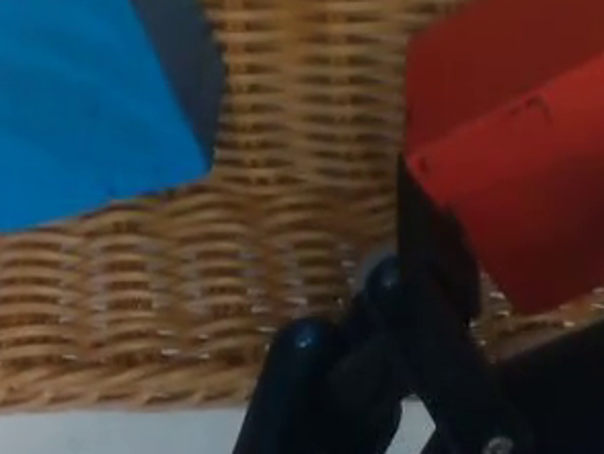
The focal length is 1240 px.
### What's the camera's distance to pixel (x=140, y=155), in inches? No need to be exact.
10 in

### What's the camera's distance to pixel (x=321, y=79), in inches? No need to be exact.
12 in

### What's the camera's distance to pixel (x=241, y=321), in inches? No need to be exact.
12 in

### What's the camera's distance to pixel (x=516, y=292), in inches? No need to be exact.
9 in

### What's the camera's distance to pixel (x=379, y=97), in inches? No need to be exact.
12 in

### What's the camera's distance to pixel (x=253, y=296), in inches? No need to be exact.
12 in

